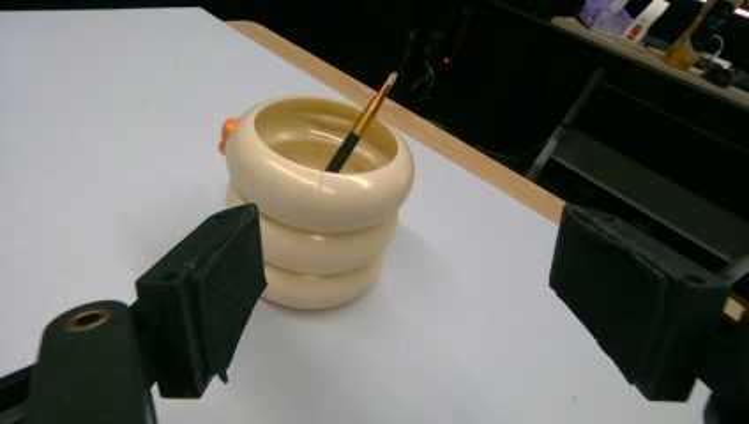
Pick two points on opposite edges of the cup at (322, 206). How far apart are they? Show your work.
Actual span ≈ 12.8 cm
Edge pixels: (309, 97), (335, 304)
Span in the image = √((335 − 309)² + (304 − 97)²) = 209 px
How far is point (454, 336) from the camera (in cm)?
24.7
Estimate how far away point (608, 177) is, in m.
1.47
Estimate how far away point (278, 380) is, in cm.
20.1
